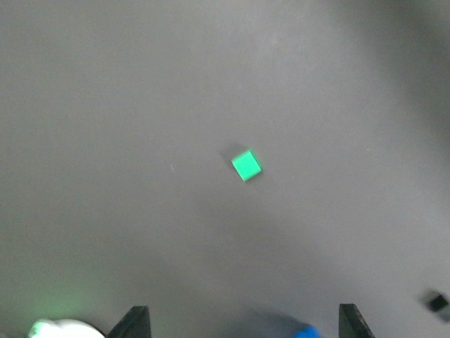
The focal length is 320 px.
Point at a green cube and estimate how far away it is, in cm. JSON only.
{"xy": [245, 163], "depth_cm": 55.4}
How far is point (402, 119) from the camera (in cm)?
53.4
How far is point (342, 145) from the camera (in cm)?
54.9
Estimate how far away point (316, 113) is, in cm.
53.5
